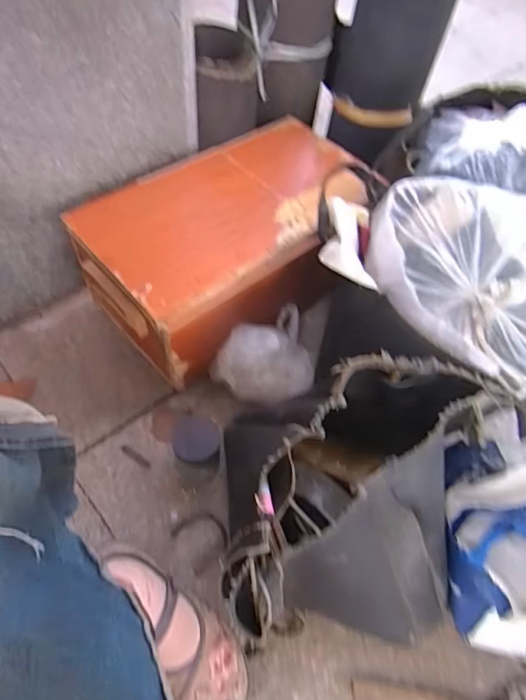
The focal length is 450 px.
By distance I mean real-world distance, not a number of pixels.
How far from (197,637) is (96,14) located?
0.736 meters

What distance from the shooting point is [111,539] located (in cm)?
58.8

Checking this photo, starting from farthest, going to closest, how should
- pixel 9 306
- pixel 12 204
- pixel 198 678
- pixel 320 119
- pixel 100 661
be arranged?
pixel 320 119 → pixel 9 306 → pixel 12 204 → pixel 198 678 → pixel 100 661

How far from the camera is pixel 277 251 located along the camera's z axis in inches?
25.22

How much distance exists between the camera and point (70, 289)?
2.619 feet

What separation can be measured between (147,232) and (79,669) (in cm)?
53.2

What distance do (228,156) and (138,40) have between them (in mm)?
204

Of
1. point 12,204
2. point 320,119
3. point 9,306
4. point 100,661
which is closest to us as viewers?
point 100,661

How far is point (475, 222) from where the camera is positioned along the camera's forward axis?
51.9 cm

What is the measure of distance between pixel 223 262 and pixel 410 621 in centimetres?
49.2

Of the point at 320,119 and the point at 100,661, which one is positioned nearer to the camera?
the point at 100,661

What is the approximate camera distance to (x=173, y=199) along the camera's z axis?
0.685 metres

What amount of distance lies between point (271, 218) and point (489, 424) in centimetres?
41.2

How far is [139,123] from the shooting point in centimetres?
68.7

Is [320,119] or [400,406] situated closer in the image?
[400,406]

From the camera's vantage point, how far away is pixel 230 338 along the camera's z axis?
0.660m

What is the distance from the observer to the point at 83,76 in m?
0.589

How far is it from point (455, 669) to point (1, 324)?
0.817 meters

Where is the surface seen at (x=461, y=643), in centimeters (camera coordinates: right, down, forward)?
(24.8, 36.9, 56.8)

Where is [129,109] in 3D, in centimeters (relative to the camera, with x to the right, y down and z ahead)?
(-19.4, -35.1, 66.2)

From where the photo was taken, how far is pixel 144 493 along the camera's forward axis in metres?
0.628

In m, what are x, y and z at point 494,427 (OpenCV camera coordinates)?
(0.291, 0.098, 0.575)

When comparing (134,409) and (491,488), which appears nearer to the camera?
(491,488)
